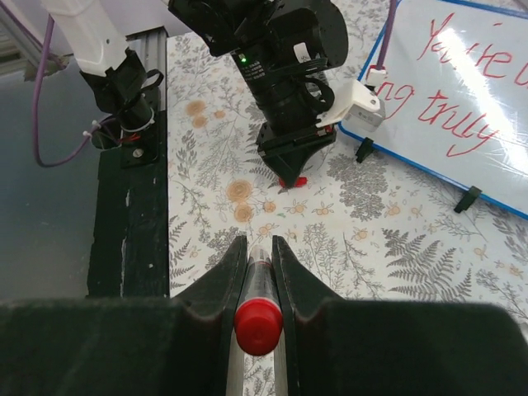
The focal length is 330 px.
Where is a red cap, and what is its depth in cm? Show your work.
Pixel: (257, 318)
Endpoints: (258, 298), (258, 355)
Span in pixels = 355 - 298 = 57 px
Actual span ≈ 1.2 cm
Distance from the camera = focal length * actual span / span in pixels = 330 * 1.2 / 57 = 6.9 cm
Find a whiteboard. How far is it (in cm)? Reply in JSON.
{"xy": [454, 94], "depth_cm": 41.9}
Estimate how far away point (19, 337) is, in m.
0.03
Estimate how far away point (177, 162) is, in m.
0.55
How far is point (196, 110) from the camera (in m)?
0.61
